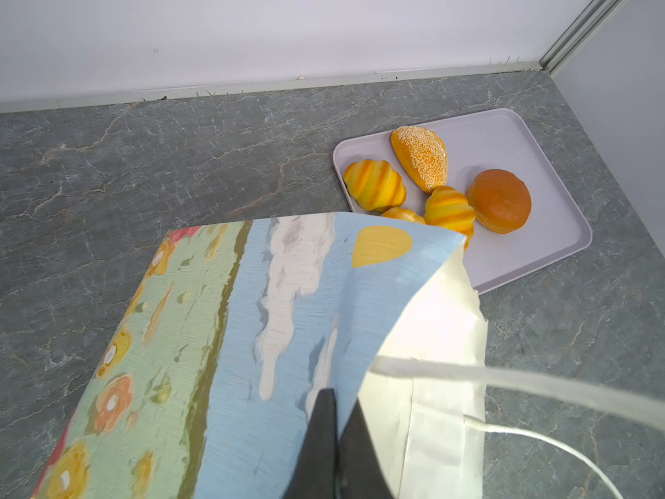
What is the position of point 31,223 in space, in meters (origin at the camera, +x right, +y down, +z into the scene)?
(-0.357, -0.028, 0.330)

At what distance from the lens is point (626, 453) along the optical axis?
36.9 centimetres

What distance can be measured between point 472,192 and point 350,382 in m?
0.42

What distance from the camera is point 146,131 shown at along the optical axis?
393mm

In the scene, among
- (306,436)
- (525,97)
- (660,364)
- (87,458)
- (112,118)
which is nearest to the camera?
(306,436)

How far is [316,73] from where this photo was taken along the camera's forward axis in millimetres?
483

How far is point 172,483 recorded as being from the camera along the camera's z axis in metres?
0.11

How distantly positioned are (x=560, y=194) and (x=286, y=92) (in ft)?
1.63

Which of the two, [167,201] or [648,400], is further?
[648,400]

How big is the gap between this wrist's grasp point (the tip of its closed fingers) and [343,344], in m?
0.02

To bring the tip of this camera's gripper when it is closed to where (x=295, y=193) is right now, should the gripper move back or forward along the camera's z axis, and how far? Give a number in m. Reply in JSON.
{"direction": "forward", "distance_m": 0.308}

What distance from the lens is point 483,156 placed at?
484mm

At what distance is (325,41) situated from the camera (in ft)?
1.47

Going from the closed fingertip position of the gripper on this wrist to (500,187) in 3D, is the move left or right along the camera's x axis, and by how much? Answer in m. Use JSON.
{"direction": "right", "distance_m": 0.249}

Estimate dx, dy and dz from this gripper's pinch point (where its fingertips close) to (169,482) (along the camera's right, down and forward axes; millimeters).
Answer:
(-65, 38, 19)

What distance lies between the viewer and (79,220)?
1.116 ft

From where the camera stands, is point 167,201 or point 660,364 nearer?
point 167,201

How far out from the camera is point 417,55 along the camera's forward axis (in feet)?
1.72

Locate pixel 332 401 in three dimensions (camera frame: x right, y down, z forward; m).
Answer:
(0.000, 0.043, 0.086)

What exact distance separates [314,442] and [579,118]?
31.33 inches

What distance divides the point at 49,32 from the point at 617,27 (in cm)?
91.1

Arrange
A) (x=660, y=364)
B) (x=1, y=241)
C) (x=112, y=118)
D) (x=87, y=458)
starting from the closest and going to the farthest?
(x=87, y=458), (x=1, y=241), (x=112, y=118), (x=660, y=364)

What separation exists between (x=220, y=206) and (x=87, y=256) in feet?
0.52

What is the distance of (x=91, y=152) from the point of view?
1.212 feet

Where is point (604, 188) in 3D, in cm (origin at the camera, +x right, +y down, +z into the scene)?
(50.6, -10.6, 52.1)

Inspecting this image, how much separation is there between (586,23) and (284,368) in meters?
0.83

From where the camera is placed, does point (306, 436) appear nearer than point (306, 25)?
Yes
